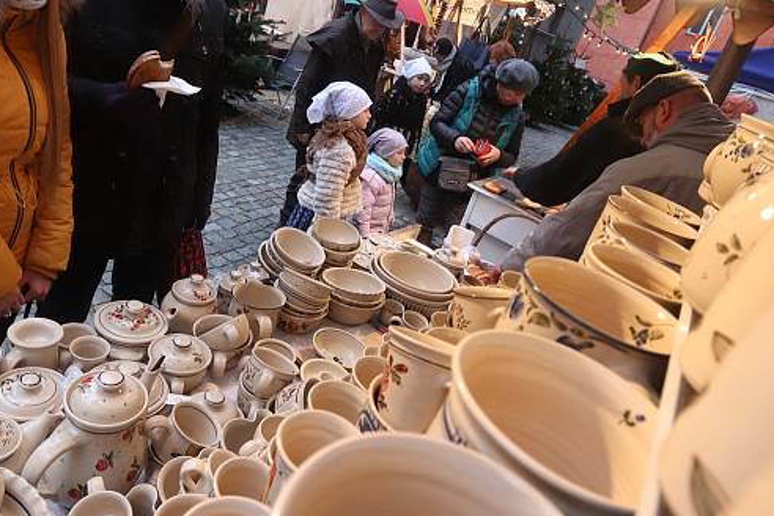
- Find the depth of the ceramic jug at (95, 438). A rough figure will do. Don't use digits.
- One thousand one hundred five millimetres.
